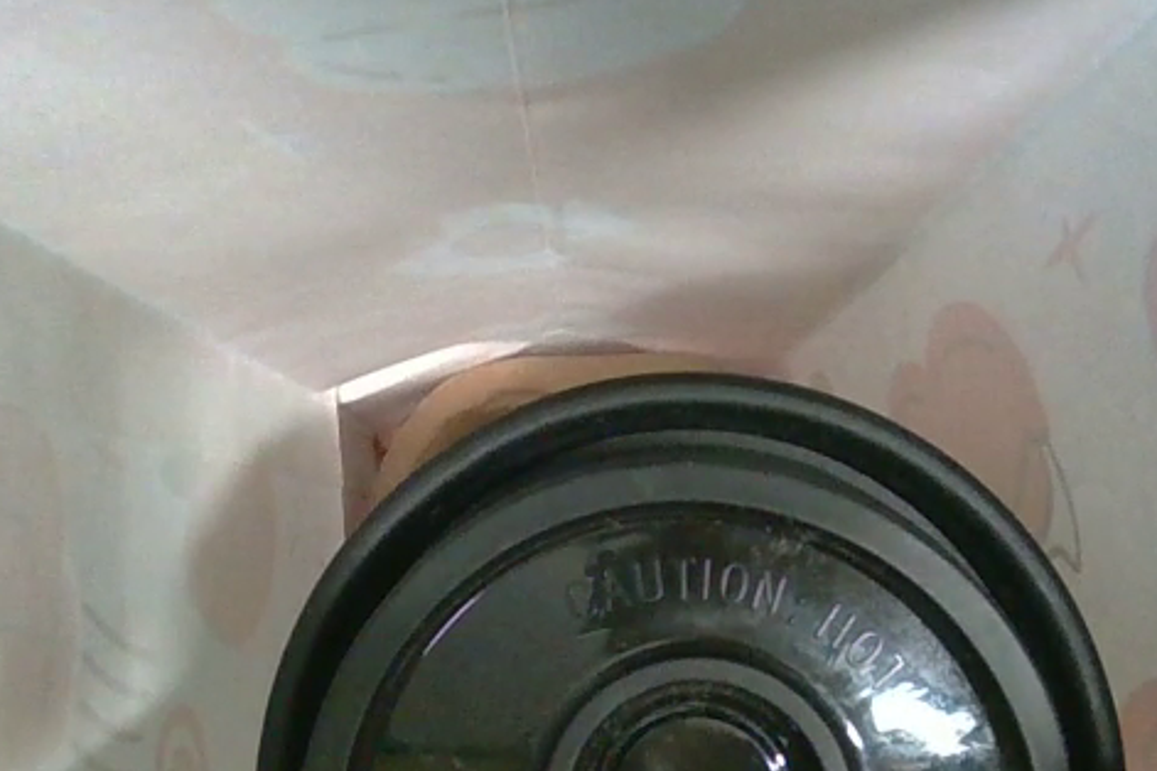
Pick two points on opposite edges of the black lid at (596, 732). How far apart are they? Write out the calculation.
Actual size ≈ 8.1 cm
Edge pixels: (266, 732), (1116, 732)
Size in pixels = 1116 - 266 = 850 px
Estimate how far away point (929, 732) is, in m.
0.08
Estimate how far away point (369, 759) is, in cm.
8.3
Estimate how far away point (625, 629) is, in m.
0.08
